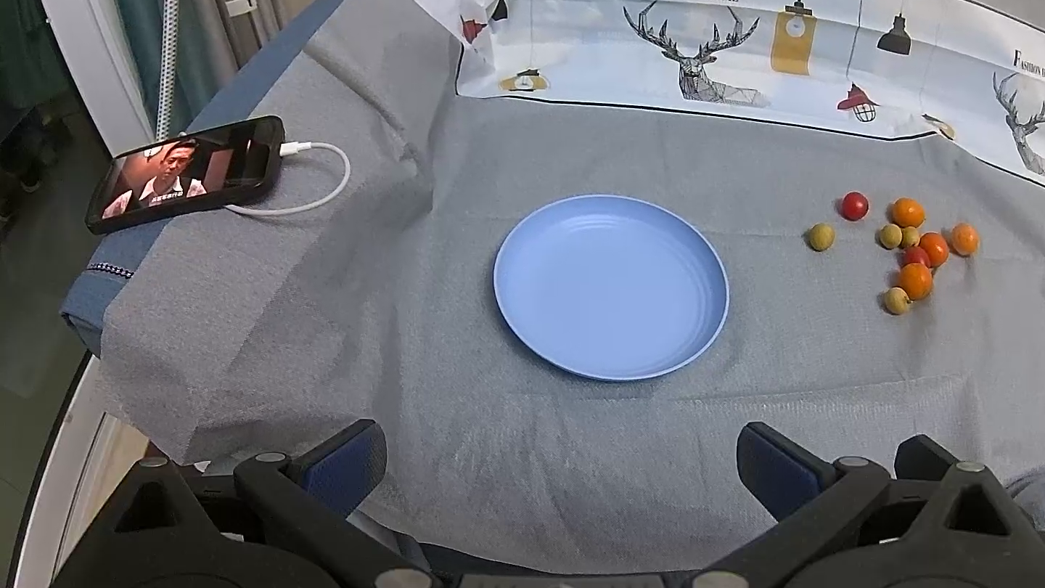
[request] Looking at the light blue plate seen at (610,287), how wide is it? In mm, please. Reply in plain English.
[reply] The light blue plate seen at (610,287) is roughly 196 millimetres across.
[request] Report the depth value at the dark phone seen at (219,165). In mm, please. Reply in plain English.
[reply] In this image, the depth of the dark phone seen at (219,165) is roughly 302 millimetres.
